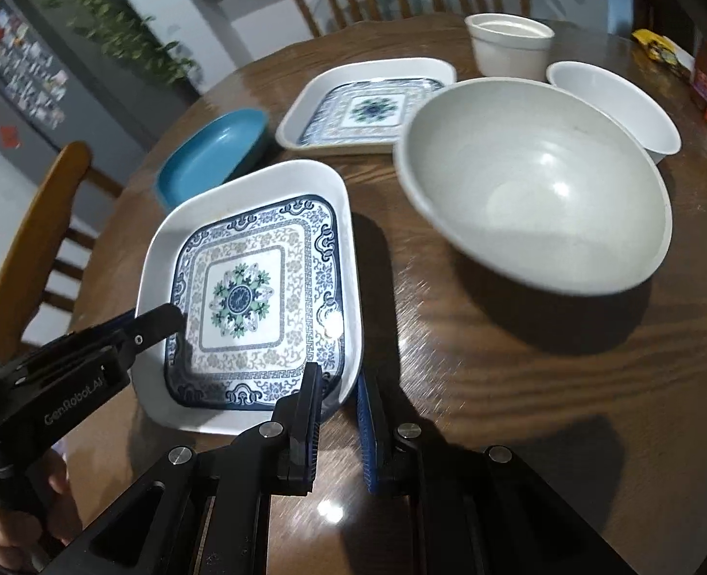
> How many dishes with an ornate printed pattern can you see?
Two dishes
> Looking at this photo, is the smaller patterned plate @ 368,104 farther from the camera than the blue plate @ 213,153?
No
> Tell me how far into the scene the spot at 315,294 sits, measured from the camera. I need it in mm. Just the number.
146
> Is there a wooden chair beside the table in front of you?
Yes, a wooden chair stands at the left side of the table.
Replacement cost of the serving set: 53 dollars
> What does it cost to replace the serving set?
53 dollars
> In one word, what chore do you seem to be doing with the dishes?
Stacking
